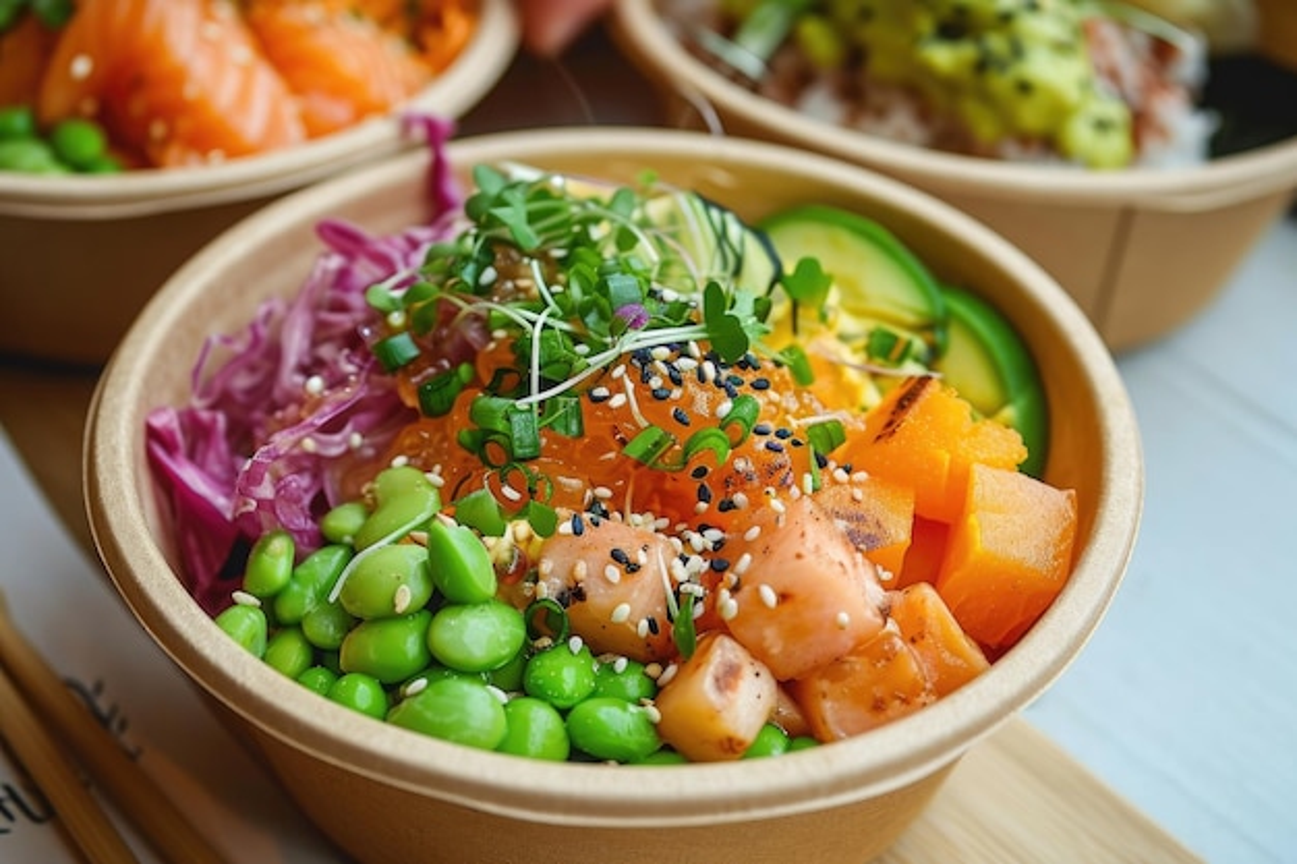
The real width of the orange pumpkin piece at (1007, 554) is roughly 2 centimetres.
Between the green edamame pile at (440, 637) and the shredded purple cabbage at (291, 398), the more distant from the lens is the shredded purple cabbage.
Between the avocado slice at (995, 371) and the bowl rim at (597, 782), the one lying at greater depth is the avocado slice.
